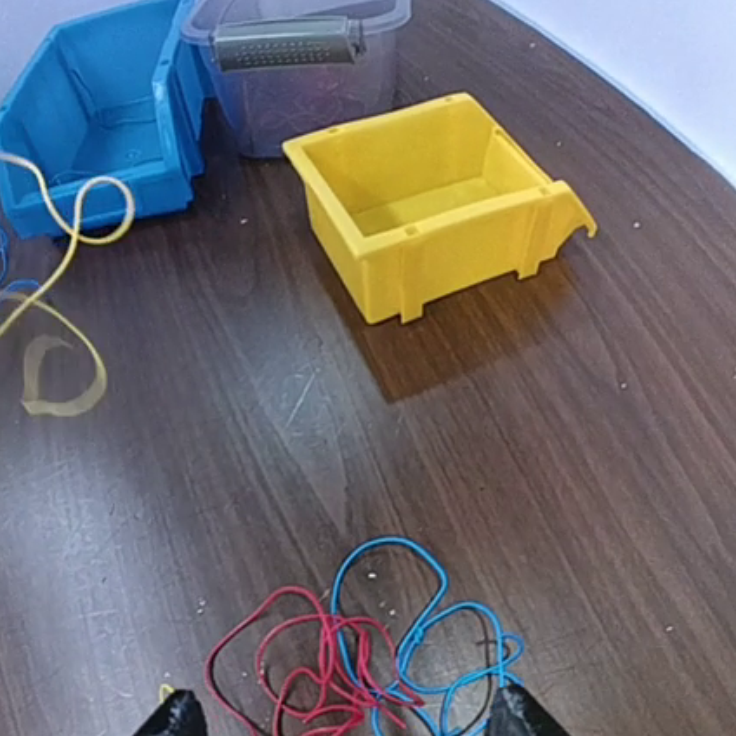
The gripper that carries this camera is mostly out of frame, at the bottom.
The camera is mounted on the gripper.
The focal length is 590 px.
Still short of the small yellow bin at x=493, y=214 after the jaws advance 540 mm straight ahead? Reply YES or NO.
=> NO
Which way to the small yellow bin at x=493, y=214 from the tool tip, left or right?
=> Right, that's it.
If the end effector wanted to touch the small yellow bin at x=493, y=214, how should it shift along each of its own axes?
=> It's 85 mm right, 61 mm up and 266 mm forward in the gripper's frame.
